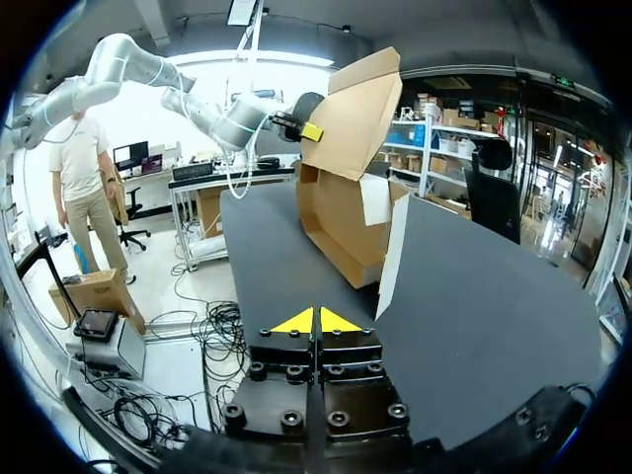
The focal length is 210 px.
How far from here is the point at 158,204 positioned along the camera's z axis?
2.578 m

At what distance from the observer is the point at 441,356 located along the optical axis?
0.154m

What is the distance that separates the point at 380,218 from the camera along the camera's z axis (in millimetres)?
215

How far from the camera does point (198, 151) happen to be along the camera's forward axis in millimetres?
2698

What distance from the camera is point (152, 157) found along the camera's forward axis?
214.2 centimetres

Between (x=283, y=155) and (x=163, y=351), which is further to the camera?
(x=283, y=155)

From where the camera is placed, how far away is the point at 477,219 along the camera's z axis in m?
0.887

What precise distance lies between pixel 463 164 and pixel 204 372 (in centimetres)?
336.0

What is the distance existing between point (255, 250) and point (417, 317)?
0.876 ft

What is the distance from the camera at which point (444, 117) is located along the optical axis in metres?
2.107

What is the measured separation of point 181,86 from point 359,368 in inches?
33.54

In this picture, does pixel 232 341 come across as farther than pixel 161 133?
No

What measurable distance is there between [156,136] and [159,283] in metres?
2.535

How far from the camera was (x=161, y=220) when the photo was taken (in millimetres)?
2467

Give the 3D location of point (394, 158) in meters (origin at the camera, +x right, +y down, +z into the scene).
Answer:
(1.286, -1.334, 3.172)

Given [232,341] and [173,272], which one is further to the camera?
[173,272]

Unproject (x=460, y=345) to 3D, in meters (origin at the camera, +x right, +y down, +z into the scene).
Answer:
(0.153, 0.116, 0.163)

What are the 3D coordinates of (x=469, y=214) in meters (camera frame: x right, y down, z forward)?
(1.943, -0.291, 2.148)

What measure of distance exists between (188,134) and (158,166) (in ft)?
2.298

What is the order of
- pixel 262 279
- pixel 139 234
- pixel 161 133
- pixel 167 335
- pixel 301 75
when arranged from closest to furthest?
pixel 262 279
pixel 167 335
pixel 139 234
pixel 161 133
pixel 301 75

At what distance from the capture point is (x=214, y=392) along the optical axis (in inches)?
24.80

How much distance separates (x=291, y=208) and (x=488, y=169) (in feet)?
2.956

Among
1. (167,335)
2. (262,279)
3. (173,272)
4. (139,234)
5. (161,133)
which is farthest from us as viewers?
(161,133)
